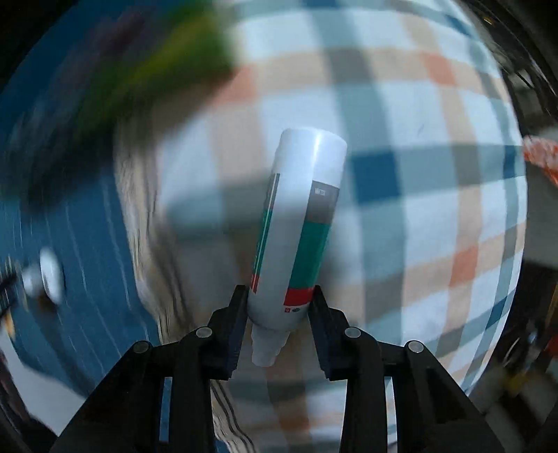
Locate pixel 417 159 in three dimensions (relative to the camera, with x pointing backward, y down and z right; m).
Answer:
(-0.122, -0.055, 0.100)

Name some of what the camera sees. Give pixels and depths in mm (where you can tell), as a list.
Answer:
- blue cloth [87, 243]
- white bottle [300, 222]: 86 mm
- checked cloth [419, 174]: 125 mm

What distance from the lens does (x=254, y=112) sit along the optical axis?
4.73 inches

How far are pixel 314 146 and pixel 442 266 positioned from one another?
0.475 ft

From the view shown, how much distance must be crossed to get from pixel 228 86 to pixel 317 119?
6.4 centimetres

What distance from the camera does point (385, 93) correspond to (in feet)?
0.37

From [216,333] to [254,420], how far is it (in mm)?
205

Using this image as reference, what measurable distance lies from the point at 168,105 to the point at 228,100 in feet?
0.15

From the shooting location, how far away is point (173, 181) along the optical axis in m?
0.13

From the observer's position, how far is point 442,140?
11.6cm

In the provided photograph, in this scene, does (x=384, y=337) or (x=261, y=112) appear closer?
(x=261, y=112)

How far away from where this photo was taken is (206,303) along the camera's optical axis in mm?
146

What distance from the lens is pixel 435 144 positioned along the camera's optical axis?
11.8cm

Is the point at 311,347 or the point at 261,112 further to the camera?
the point at 311,347

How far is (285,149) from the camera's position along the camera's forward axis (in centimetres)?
8.6

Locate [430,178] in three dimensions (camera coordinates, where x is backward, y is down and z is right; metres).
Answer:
(-0.124, -0.043, 0.112)

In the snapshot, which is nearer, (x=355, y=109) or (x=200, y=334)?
(x=200, y=334)

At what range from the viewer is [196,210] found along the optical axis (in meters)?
0.13
